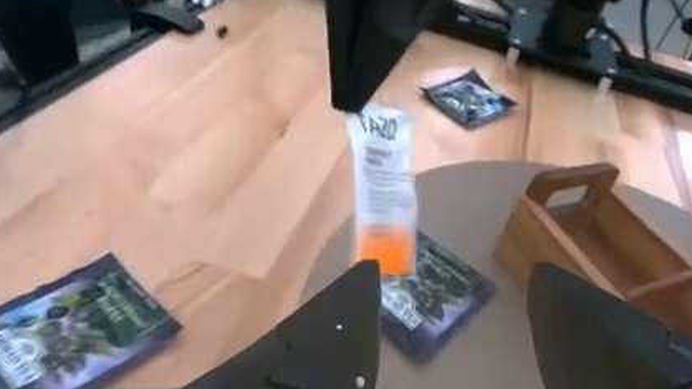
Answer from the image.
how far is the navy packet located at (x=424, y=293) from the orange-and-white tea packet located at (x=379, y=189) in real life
Approximately 96 mm.
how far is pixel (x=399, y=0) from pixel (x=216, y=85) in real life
Approximately 285 mm.
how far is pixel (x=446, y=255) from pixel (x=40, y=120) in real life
Approximately 281 mm.
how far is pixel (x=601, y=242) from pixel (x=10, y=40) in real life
Approximately 1192 mm.
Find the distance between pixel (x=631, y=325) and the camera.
Approximately 71 mm.
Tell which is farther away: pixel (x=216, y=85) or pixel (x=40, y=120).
Pixel (x=216, y=85).
